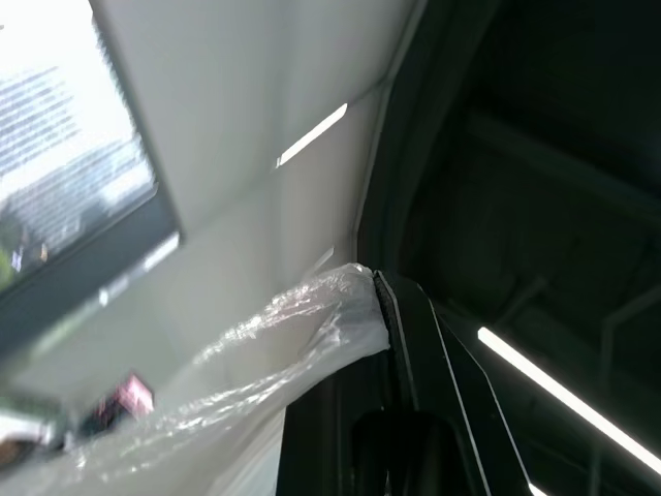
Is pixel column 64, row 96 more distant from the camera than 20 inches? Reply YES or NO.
YES
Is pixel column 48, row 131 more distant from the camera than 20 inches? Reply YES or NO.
YES
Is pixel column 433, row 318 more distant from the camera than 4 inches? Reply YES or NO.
NO
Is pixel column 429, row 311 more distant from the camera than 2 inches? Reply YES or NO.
YES
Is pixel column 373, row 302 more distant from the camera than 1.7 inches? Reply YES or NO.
YES
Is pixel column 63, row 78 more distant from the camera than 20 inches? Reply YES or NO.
YES
